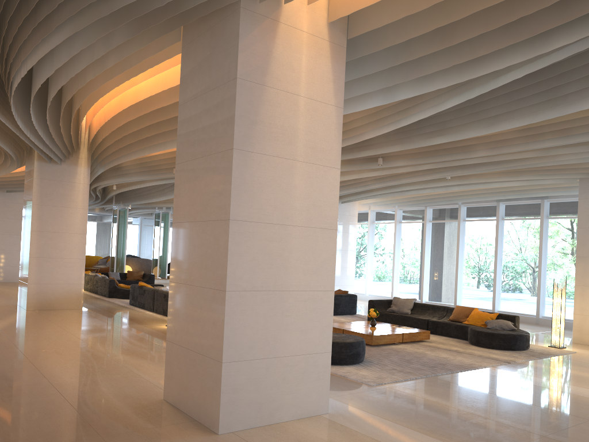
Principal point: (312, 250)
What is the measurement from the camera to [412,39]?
207 inches

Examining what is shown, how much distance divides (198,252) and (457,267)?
12876 millimetres

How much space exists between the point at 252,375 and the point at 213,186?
1772mm

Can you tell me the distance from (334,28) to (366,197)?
37.2 ft

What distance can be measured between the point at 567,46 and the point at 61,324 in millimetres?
9756

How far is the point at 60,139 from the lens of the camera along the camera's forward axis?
35.8ft

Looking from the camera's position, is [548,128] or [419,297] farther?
[419,297]

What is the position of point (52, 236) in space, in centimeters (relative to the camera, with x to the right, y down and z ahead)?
(-627, -33, 1229)

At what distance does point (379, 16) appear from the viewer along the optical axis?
493cm

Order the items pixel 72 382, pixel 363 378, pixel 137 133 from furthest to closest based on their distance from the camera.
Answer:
pixel 137 133
pixel 363 378
pixel 72 382

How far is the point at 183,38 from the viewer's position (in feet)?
17.8

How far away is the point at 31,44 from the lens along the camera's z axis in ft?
17.3

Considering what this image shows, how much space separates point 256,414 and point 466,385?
3241mm

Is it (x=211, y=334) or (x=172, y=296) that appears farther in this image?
(x=172, y=296)

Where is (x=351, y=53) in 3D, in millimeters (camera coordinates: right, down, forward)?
(431, -2139, 5552)

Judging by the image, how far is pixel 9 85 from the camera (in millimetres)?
6586

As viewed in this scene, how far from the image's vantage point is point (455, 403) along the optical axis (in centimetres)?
582

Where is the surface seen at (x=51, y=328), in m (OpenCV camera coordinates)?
(-4.88, 1.47, 9.55)

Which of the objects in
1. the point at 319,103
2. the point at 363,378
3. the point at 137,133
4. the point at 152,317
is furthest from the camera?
the point at 152,317

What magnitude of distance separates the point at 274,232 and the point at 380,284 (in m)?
15.0

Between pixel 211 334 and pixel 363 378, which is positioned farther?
pixel 363 378

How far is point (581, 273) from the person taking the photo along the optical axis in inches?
434

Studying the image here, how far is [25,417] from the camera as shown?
4.64m
